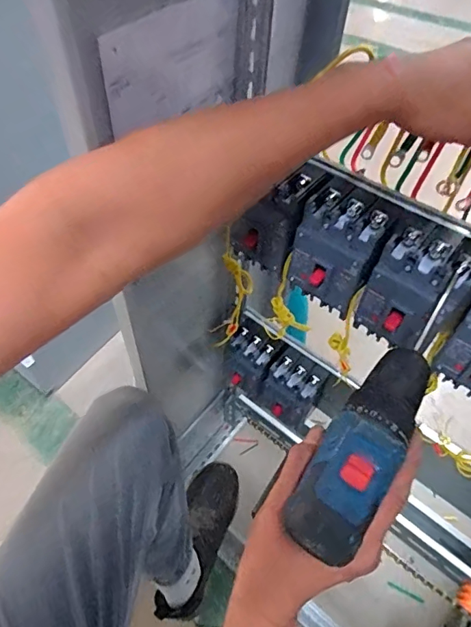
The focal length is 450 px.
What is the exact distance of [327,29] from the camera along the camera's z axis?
505 mm

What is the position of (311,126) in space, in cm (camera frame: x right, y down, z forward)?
(5.3, -13.1, 31.1)

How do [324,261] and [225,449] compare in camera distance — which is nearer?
[324,261]

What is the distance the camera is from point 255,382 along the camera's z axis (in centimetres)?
73.5

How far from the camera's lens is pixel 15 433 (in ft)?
4.052

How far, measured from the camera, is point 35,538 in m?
0.490

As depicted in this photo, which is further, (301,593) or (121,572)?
(121,572)

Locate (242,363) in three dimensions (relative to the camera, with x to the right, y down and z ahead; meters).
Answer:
(0.011, 0.079, 0.733)

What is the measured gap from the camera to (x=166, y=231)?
0.289 m

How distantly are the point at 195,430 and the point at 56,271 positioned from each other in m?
0.987

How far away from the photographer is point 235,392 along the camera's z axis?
3.349 feet

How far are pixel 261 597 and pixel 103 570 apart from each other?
252 millimetres

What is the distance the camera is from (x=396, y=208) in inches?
17.04

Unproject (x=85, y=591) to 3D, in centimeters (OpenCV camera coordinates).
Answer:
(-16.1, 29.6, 49.1)

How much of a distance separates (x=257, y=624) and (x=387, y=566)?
901mm

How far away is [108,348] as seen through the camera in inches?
54.04

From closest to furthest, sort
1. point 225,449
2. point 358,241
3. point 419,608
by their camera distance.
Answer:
point 358,241, point 419,608, point 225,449

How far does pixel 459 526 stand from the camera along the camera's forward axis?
44.37 inches

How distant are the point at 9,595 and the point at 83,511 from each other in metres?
0.108

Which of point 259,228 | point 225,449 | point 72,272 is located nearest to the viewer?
point 72,272

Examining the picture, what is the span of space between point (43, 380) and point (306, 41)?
1138 mm

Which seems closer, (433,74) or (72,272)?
(72,272)

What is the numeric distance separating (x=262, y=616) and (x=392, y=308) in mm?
271
